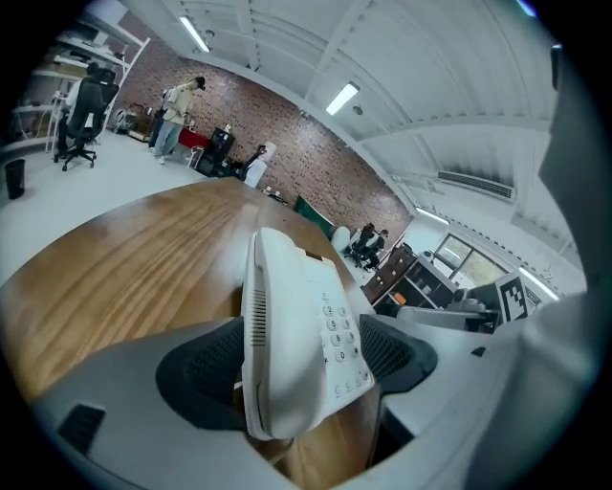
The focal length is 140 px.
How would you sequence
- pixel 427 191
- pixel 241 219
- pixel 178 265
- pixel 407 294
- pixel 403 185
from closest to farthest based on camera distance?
pixel 178 265, pixel 241 219, pixel 407 294, pixel 427 191, pixel 403 185

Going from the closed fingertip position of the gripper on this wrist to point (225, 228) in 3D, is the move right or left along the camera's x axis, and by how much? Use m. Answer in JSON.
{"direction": "left", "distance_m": 0.174}

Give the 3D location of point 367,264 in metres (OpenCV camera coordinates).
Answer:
(1.622, 0.555, 3.526)

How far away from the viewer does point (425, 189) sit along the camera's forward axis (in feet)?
8.314

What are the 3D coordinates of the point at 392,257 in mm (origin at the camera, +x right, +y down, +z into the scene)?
(1078, 182, 1608)

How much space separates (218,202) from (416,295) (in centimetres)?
188.4

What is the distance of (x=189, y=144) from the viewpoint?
6.876 ft

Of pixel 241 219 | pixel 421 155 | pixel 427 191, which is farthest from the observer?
pixel 427 191

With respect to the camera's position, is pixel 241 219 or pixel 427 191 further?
pixel 427 191

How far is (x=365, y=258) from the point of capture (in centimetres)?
354.0

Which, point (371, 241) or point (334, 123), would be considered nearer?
point (334, 123)

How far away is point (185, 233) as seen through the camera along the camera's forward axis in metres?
0.192

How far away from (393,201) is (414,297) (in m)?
3.388

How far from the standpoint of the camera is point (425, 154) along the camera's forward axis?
6.122 ft

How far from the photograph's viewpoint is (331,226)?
3.429m

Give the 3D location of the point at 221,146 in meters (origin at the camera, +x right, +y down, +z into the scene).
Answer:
(-1.703, -1.969, 2.374)

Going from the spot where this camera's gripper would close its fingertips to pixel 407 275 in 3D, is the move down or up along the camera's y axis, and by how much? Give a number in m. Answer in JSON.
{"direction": "down", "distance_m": 0.310}

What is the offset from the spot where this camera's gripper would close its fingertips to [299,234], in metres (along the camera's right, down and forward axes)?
(-0.027, -0.083, 0.410)

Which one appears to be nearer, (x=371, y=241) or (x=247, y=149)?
(x=247, y=149)

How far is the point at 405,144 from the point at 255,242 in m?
3.225

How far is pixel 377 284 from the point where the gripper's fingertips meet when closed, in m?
1.840

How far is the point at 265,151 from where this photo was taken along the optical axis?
2362mm

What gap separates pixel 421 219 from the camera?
3937mm

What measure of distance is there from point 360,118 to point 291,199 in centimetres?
229.7

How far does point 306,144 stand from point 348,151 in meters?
1.029

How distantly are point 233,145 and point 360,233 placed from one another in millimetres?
3691

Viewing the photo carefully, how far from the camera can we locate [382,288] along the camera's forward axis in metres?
1.575
